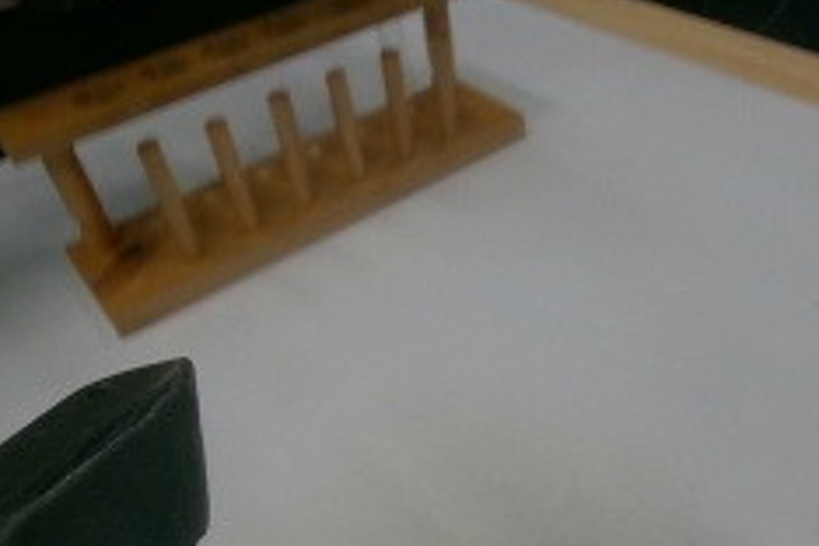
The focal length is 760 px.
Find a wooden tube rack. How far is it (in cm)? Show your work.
Position in the image: (281, 197)
Edge pixels: (73, 217), (455, 80)
Apparent size = √((455 - 73)² + (217 - 80)²) = 406 px
True size ≈ 20.1 cm
Distance = focal length × true size / apparent size = 760 × 20.1 / 406 = 37.6 cm
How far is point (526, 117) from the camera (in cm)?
45.3
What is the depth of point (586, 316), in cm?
32.8
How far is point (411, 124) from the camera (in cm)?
42.3
